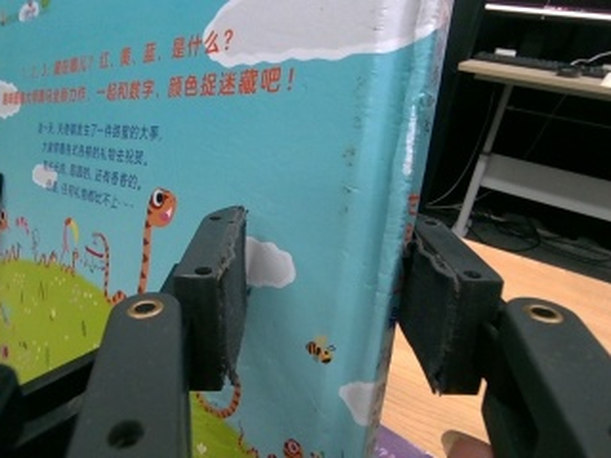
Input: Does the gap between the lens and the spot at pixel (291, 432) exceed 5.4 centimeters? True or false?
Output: true
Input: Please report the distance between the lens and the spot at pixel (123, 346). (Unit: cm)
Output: approx. 6.0 centimeters
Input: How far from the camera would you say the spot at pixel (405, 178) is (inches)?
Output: approx. 3.3 inches
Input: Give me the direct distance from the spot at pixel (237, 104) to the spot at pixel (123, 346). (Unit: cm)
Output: approx. 6.8 centimeters
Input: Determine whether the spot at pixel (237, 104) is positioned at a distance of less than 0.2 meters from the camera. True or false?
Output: true
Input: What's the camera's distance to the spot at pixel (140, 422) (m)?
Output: approx. 0.047 meters
